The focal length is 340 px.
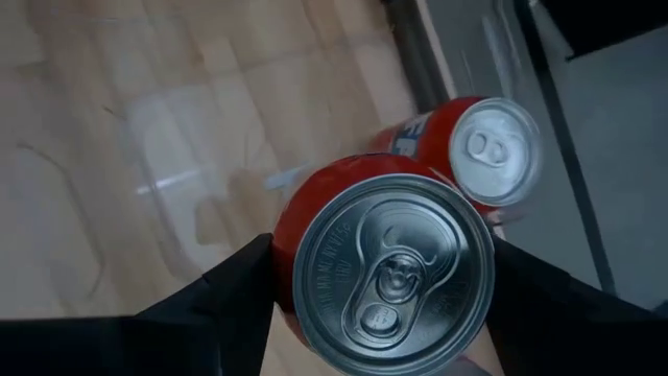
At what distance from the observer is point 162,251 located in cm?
25.0

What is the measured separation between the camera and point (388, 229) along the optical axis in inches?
3.24

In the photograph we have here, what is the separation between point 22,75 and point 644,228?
6.618ft

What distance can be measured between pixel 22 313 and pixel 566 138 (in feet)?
5.439

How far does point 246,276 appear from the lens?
0.244 feet

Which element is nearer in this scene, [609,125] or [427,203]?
[427,203]

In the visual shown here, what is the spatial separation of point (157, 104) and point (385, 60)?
0.611 feet

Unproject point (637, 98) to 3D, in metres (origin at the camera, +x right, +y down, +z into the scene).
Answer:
(1.314, -0.401, 1.475)

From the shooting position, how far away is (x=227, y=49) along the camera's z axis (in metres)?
0.261

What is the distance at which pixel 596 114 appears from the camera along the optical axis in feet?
4.664

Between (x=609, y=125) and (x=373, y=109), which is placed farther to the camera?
(x=609, y=125)

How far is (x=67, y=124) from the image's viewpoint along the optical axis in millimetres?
235

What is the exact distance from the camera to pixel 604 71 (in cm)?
143.4

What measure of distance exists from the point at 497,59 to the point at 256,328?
33.0 centimetres

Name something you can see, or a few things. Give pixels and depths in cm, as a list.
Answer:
- red can [379, 266]: 8.2 cm

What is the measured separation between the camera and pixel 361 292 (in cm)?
8.2

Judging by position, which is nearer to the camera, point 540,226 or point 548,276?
point 548,276

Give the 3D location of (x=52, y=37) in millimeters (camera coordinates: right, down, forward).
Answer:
(-197, -106, 233)
